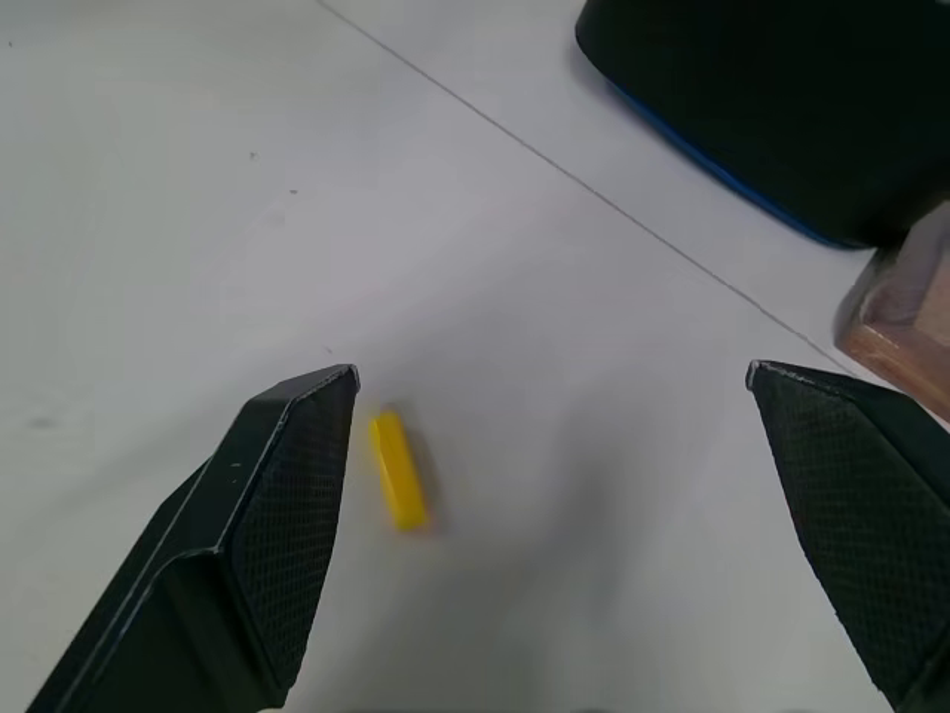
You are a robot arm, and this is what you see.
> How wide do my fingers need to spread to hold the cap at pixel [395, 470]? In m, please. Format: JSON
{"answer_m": 0.012}
